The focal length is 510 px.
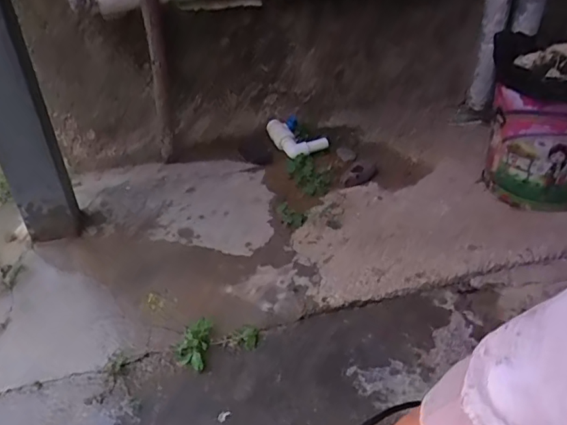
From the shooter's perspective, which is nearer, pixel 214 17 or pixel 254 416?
pixel 254 416

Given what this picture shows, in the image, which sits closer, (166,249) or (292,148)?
(166,249)

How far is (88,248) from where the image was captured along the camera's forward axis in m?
0.91

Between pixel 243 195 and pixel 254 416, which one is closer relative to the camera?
pixel 254 416

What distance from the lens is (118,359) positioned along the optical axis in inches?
29.47

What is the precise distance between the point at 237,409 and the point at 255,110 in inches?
30.87

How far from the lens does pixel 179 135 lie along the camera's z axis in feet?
4.14

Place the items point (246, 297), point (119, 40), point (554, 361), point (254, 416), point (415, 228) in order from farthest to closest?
point (119, 40), point (415, 228), point (246, 297), point (254, 416), point (554, 361)

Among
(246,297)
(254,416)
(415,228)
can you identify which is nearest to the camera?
(254,416)

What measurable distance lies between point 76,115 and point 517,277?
3.172 ft

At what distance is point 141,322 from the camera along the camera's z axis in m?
0.80

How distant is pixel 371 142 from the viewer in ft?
4.20

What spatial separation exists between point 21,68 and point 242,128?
60.5cm

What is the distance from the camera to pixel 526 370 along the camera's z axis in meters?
0.25

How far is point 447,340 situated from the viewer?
77.8 centimetres

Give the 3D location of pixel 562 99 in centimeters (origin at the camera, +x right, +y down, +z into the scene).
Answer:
(47.2, -19.1, 87.2)

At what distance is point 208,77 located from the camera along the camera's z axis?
1.21m

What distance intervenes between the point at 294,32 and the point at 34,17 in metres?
0.56

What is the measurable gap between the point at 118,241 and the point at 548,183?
80.7cm

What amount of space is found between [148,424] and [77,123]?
747 millimetres

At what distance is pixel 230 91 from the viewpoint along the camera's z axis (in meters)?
1.23

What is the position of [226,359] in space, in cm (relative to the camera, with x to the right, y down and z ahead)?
(-8.4, 21.5, 75.3)

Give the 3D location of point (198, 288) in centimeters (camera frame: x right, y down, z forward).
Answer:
(-14.1, 12.7, 84.9)
